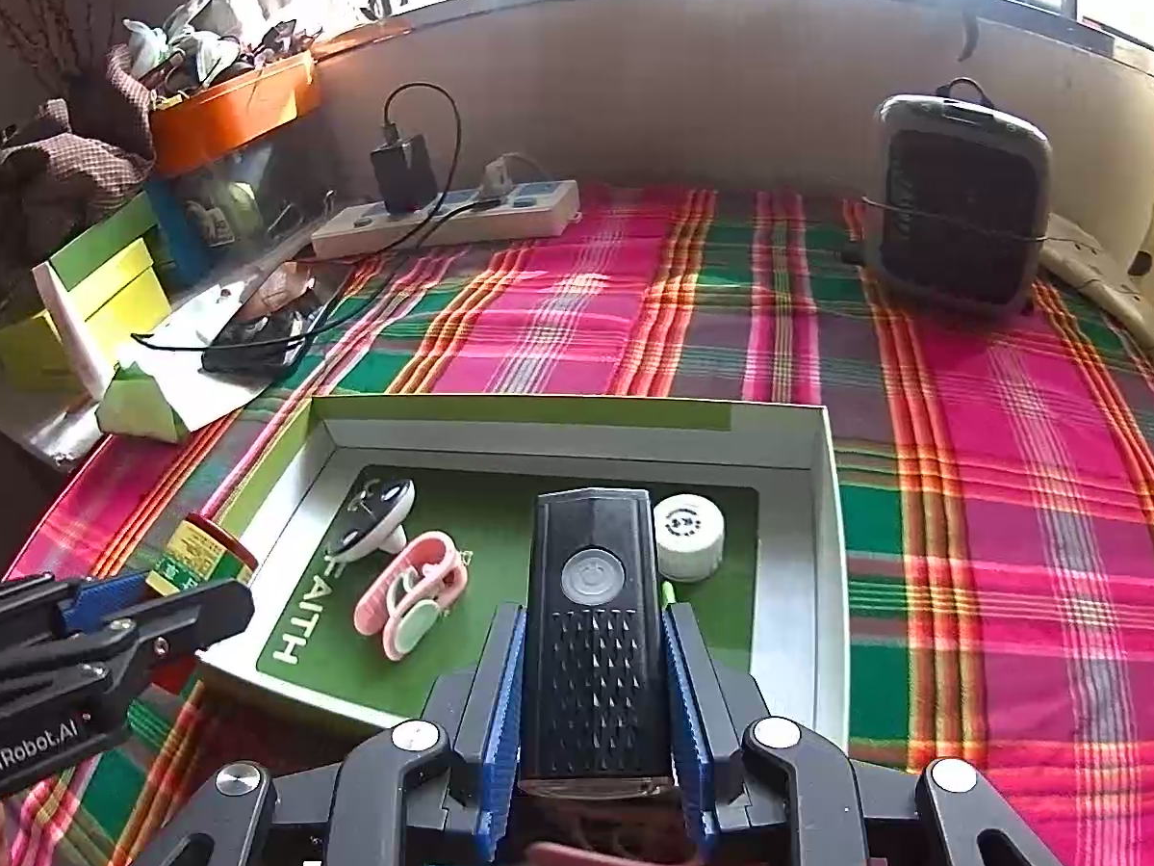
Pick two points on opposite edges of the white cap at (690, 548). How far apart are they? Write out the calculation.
True span ~ 3.2 cm
Edge pixels: (686, 493), (694, 583)
Span in the image = sqrt((694 - 686)**2 + (583 - 493)**2) = 90 px
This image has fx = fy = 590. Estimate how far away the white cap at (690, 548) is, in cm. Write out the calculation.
Depth = focal length * true span / span in the image = 590 * 3.2 / 90 = 21.0 cm
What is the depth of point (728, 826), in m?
0.066
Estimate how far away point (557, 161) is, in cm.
53.8
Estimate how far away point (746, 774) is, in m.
0.075
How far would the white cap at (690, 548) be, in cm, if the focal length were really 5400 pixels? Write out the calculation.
Depth = focal length * true span / span in the image = 5400 * 3.2 / 90 = 192.0 cm
